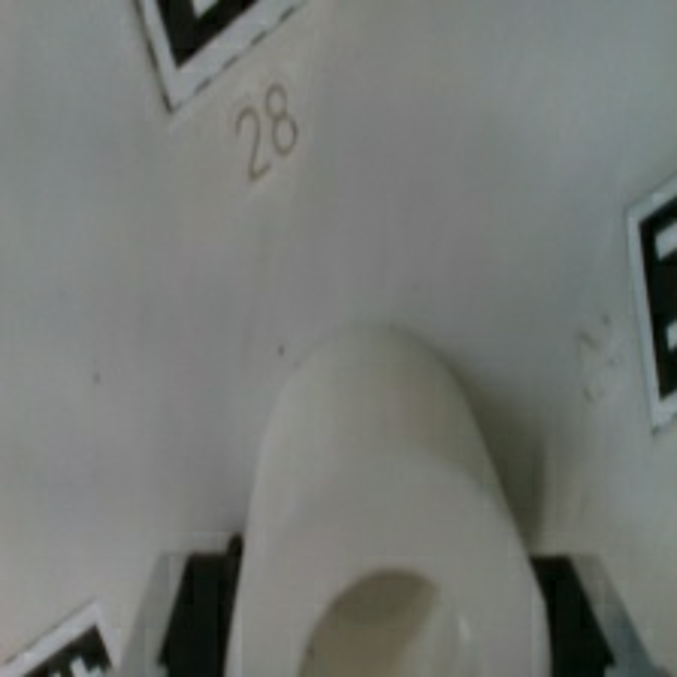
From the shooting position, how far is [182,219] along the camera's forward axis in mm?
86

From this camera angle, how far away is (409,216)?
3.47 inches

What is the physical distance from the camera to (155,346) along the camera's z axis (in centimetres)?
9.0

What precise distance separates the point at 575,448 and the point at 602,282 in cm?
2.0

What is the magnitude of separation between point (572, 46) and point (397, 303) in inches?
1.57

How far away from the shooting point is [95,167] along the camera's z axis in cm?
8.4

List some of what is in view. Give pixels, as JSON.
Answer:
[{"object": "hub", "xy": [379, 485]}]

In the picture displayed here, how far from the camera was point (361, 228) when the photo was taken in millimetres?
88

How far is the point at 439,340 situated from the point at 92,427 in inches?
2.65

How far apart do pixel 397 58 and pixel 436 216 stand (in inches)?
0.69

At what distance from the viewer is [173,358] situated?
0.296 feet

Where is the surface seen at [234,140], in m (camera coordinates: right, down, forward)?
(-0.019, -0.019, 0.084)

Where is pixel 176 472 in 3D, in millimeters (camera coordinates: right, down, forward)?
(-33, 15, 94)

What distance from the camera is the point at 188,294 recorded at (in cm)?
8.8

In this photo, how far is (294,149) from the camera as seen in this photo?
8.5 centimetres
